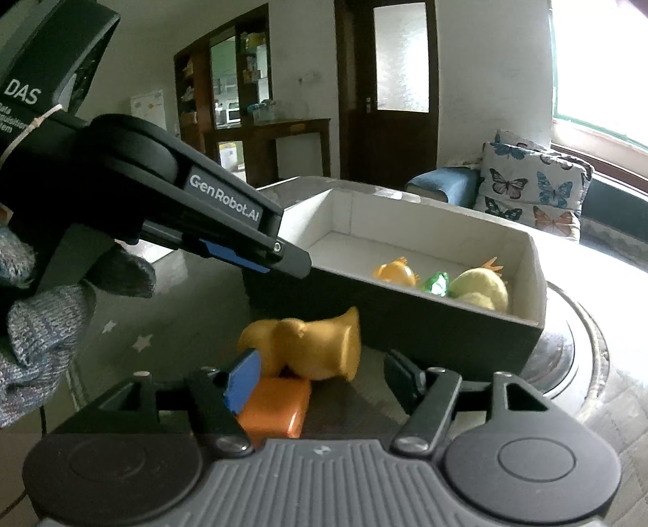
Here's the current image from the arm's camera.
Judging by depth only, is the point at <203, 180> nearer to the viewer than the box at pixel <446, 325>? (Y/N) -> Y.
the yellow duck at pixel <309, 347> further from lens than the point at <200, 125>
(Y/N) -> N.
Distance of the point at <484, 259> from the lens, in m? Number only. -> 0.346
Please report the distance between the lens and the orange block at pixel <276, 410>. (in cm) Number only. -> 17.7
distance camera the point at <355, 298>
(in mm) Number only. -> 237
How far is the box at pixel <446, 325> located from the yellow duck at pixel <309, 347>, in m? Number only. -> 0.098
